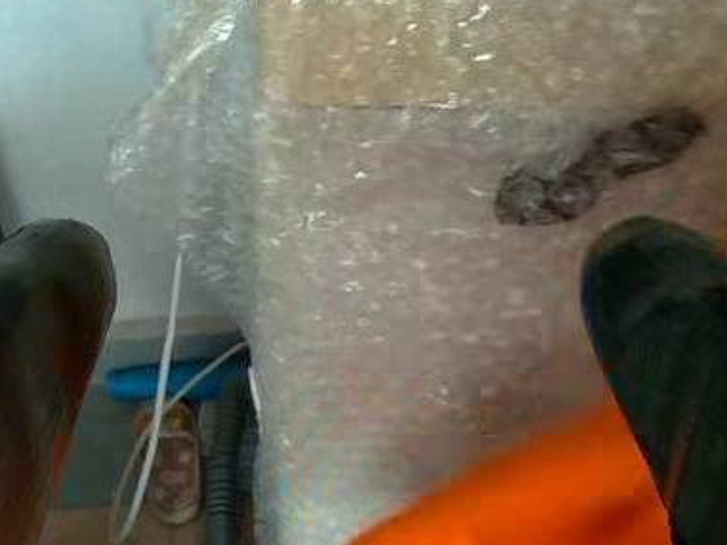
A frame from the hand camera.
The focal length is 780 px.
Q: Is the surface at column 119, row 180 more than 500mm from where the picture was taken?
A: no
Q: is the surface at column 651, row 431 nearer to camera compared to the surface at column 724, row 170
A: yes
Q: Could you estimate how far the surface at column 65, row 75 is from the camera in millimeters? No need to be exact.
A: 758
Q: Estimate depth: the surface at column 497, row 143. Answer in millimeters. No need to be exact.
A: 193
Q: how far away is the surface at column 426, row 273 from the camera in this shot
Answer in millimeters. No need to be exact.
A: 217
